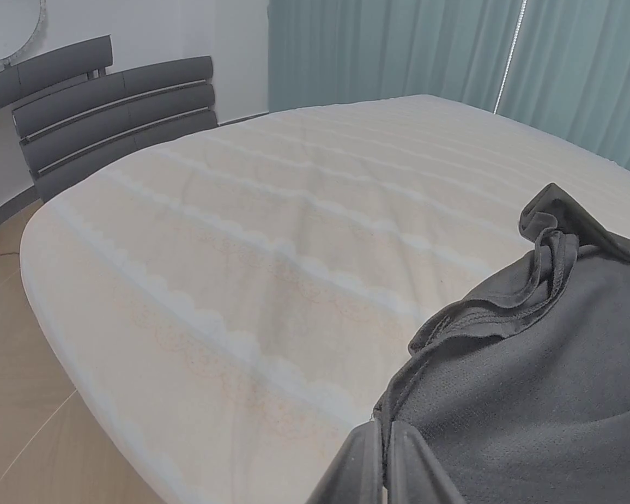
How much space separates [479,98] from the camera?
4.146 ft

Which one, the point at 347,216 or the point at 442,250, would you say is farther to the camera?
the point at 347,216

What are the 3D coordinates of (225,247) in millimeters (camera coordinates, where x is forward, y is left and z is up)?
(222, 69, 4)

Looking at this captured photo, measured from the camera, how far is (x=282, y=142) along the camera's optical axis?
425mm

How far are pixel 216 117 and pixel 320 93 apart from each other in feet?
2.37

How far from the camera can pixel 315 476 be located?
98mm

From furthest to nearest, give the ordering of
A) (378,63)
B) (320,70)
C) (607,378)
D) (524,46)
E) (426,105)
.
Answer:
(320,70) → (378,63) → (524,46) → (426,105) → (607,378)

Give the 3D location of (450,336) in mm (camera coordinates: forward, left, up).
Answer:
(123, -65, -42)

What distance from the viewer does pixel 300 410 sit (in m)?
0.12

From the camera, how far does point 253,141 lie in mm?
427

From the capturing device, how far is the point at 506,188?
0.33 metres

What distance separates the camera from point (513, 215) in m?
0.27

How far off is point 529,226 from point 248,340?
0.891 feet

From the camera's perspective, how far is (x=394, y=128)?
0.53 m

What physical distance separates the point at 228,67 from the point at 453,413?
223.0 cm

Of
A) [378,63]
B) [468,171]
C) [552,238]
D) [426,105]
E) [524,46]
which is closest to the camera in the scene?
[552,238]

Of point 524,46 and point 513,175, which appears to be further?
point 524,46

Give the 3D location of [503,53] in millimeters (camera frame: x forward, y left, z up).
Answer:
(1067, -869, 1048)

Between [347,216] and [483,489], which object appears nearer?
[483,489]

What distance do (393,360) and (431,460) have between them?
3.31 inches

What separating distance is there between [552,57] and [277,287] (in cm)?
167.0

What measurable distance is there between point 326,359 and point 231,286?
82 millimetres

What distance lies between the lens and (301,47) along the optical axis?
177.3 cm
